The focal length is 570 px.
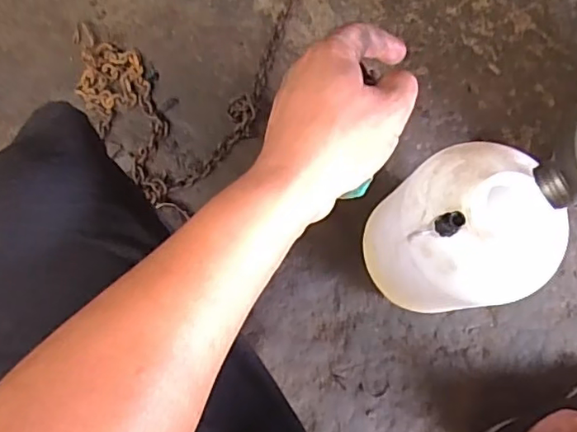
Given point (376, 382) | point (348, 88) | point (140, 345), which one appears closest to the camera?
point (140, 345)

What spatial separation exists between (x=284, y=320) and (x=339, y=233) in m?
0.154

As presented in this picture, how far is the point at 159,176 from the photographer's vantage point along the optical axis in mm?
864

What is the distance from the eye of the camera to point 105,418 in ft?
0.797

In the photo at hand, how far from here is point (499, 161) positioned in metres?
0.611

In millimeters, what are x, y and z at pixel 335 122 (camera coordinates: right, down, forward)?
(26, -53, 321)

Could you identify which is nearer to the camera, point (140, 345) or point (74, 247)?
point (140, 345)

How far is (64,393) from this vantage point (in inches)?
9.55

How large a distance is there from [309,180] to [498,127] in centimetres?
69.2

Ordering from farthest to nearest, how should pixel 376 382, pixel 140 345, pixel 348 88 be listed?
pixel 376 382, pixel 348 88, pixel 140 345

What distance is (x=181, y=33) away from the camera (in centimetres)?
90.7

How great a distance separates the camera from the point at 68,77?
2.932 ft

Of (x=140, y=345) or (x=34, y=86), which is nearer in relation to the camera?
(x=140, y=345)

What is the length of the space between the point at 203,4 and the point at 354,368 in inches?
24.58

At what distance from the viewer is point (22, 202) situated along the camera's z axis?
1.002 ft

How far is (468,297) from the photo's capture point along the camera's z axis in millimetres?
610

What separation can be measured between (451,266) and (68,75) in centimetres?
66.3

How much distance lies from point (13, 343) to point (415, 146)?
2.383ft

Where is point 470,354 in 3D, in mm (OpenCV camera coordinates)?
(270, 205, 856)

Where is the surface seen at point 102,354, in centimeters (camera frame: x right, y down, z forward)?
(-8.5, 6.3, 25.5)

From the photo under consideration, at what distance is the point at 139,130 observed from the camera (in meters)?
0.877

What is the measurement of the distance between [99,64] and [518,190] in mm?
633

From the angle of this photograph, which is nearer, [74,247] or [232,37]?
[74,247]
